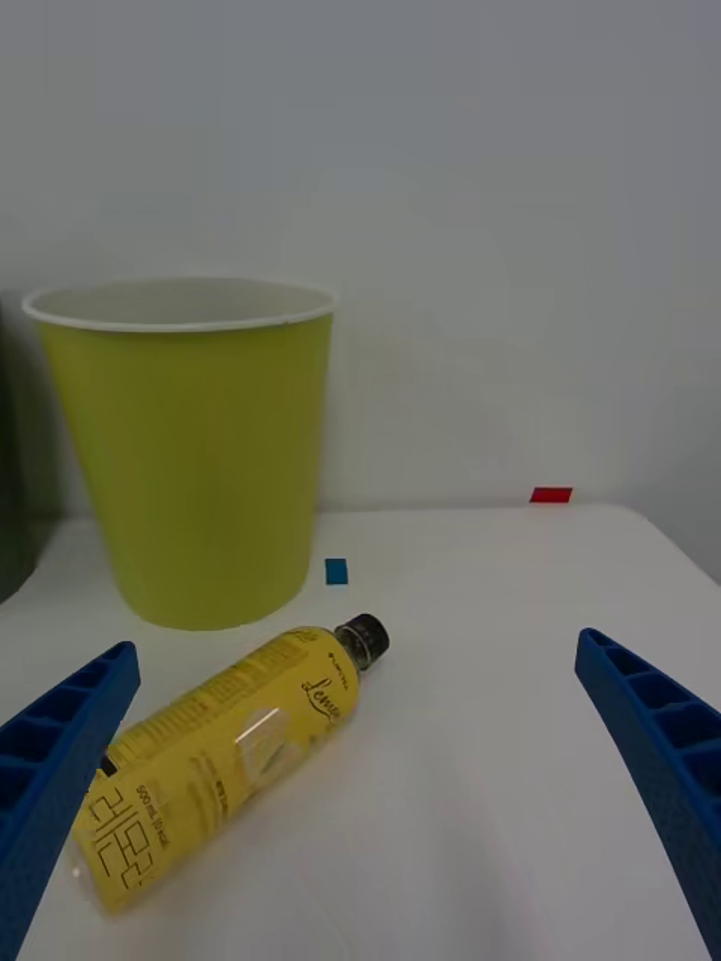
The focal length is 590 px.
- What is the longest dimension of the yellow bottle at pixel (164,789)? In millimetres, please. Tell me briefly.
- Physically, the yellow bottle at pixel (164,789) is about 202 mm in length.
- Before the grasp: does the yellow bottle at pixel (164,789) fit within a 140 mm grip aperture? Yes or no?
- Yes
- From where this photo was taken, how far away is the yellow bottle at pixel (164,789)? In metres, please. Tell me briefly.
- The distance between the lens and the yellow bottle at pixel (164,789) is 0.261 m.
